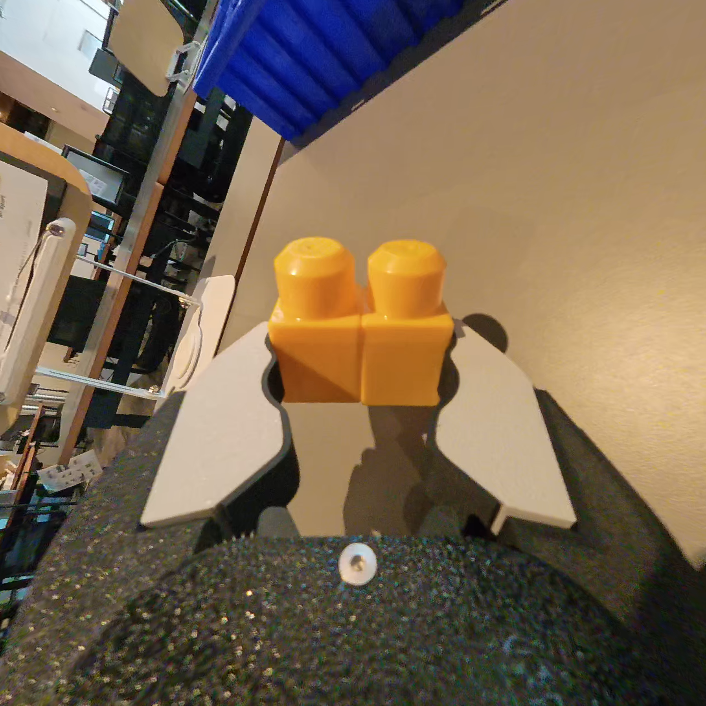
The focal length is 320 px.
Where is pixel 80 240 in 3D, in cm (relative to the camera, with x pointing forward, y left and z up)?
(36.7, 30.6, 12.8)

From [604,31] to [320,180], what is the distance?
0.700ft

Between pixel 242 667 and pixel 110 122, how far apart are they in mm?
2622

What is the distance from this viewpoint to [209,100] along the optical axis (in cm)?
143.3

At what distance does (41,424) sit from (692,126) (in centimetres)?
660.2

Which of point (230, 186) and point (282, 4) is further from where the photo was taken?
point (230, 186)

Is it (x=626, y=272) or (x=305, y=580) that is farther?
(x=626, y=272)

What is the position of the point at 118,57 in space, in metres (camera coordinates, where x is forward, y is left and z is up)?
(1.283, 0.929, 1.185)

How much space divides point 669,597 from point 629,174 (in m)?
0.137

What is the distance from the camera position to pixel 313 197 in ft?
0.969

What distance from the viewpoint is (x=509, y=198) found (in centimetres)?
14.9

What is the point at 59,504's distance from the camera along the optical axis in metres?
3.402

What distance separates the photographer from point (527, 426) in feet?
0.250

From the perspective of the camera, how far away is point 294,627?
4.3cm

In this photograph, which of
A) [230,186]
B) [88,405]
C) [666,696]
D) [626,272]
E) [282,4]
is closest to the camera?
[666,696]

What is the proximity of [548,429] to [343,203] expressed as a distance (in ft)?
0.768

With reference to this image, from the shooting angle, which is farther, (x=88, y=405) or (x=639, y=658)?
(x=88, y=405)

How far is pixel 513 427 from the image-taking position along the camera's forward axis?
0.076 m

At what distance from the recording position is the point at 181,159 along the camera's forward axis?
1.430m

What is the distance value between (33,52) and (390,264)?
27.117ft

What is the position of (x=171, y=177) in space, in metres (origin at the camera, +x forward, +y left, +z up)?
(1.516, 0.850, 0.833)

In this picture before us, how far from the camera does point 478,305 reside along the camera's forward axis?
5.81 inches

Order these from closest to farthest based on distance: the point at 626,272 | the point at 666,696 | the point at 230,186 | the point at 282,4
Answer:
the point at 666,696 → the point at 626,272 → the point at 282,4 → the point at 230,186
